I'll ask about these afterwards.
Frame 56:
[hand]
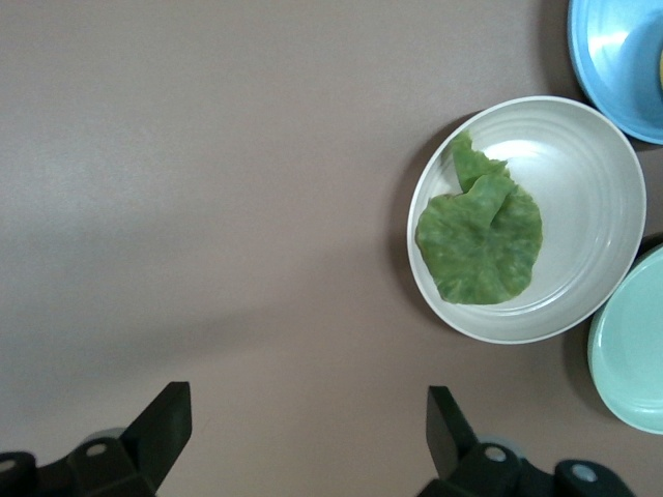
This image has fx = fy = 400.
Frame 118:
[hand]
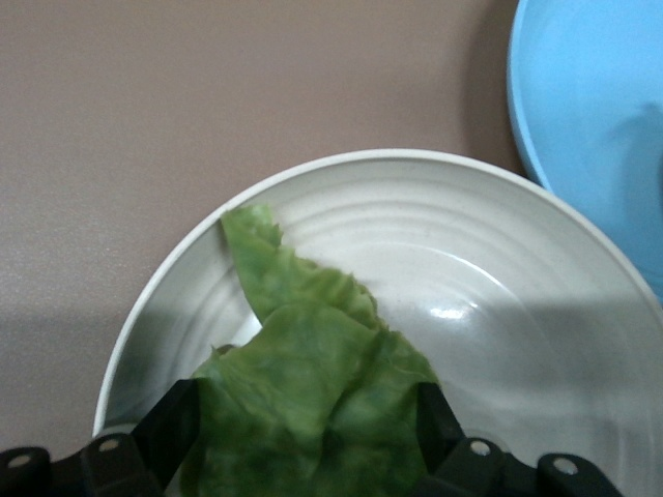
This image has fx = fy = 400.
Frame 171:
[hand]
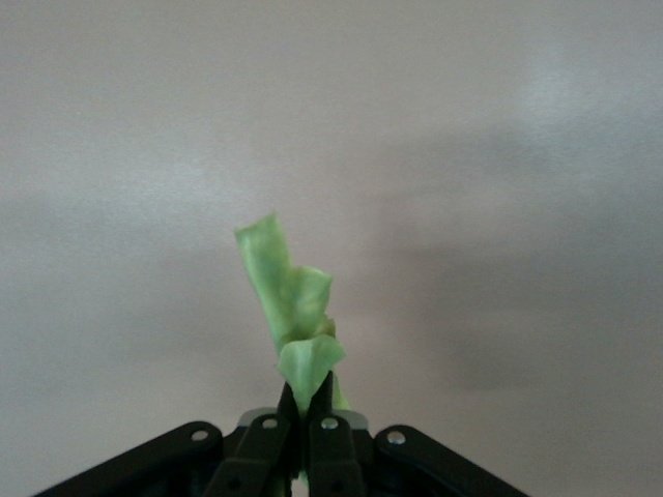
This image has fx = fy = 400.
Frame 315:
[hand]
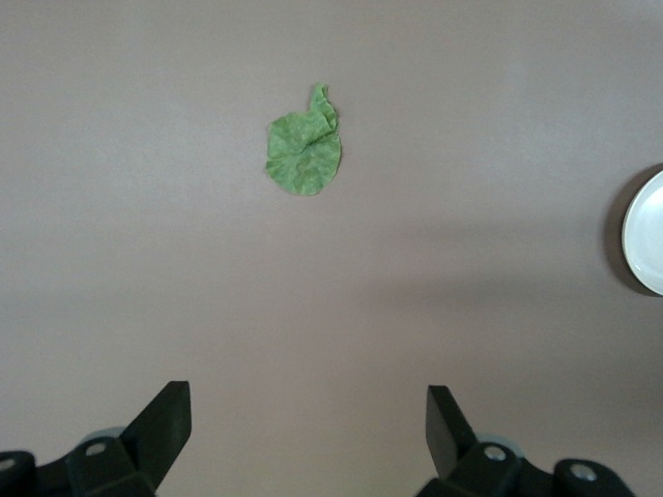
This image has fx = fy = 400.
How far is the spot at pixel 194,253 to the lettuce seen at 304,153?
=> I'd say 0.216 metres.
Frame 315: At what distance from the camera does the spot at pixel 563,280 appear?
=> Approximately 0.592 metres.
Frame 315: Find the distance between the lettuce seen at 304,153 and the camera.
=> It's 0.561 metres away.
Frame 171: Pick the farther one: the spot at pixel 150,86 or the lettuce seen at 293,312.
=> That would be the spot at pixel 150,86.
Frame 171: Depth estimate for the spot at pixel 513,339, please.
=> The depth is 0.288 metres.
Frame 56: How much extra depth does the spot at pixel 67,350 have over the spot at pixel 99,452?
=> It's 0.226 metres deeper.
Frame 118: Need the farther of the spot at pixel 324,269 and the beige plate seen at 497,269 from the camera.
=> the beige plate seen at 497,269
